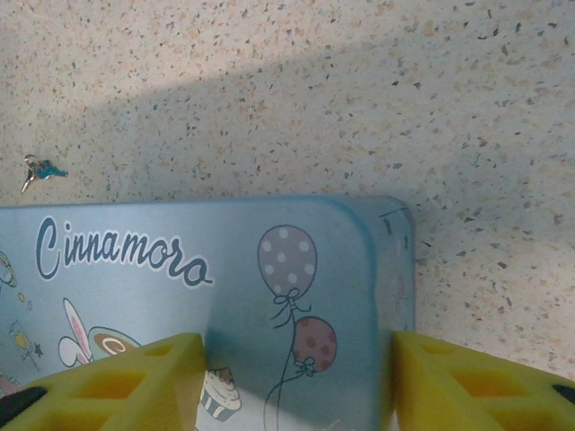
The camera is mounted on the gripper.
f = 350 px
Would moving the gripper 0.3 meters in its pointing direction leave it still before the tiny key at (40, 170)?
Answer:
no
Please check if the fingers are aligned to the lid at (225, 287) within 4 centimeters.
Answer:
yes
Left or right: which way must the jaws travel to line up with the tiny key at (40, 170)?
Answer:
left
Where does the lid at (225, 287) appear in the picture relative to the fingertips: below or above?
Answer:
above
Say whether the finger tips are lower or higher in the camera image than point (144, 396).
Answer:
higher
